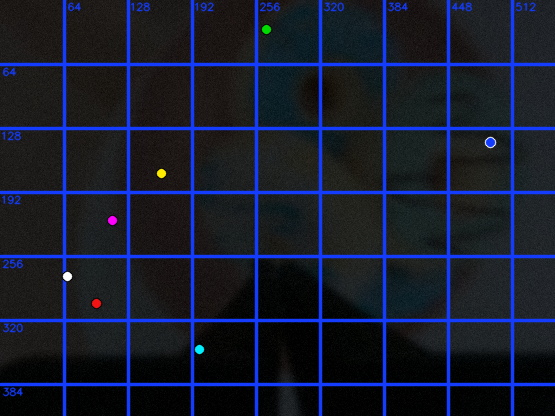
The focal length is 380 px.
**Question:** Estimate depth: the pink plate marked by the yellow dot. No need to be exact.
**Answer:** It's roughly 17 centimeters from the lens.

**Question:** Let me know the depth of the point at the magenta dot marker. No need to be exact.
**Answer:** Somewhere near 18 centimeters.

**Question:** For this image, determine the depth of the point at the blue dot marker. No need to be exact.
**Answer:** Looks like 16 centimeters.

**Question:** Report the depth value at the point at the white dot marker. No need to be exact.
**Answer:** Looks like 18 centimeters.

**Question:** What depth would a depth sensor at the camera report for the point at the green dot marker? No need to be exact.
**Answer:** 15 centimeters, roughly.

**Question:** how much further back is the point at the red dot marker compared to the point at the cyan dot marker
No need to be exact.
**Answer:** Estimated 13 centimeters.

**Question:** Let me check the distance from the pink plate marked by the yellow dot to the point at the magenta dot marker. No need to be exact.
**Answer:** Approximately 4 centimeters.

